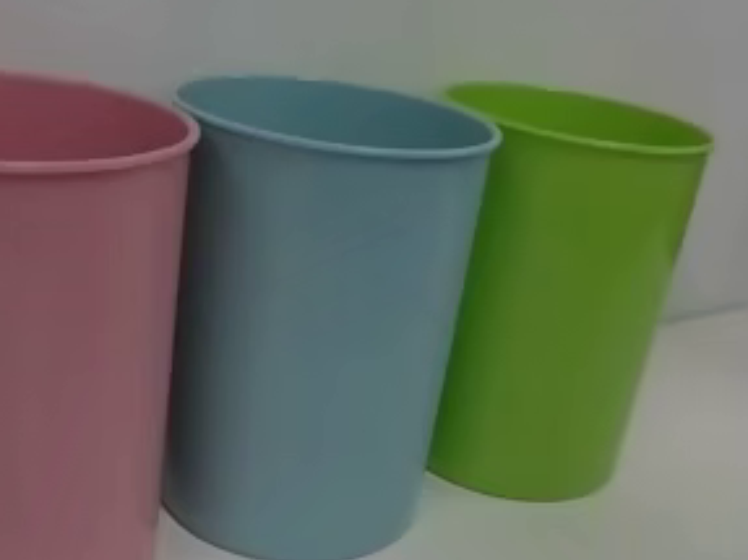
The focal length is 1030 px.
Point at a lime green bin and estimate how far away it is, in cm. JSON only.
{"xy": [577, 235], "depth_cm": 56.3}
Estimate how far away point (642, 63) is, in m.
0.773
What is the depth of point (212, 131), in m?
0.454
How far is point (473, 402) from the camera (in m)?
0.612
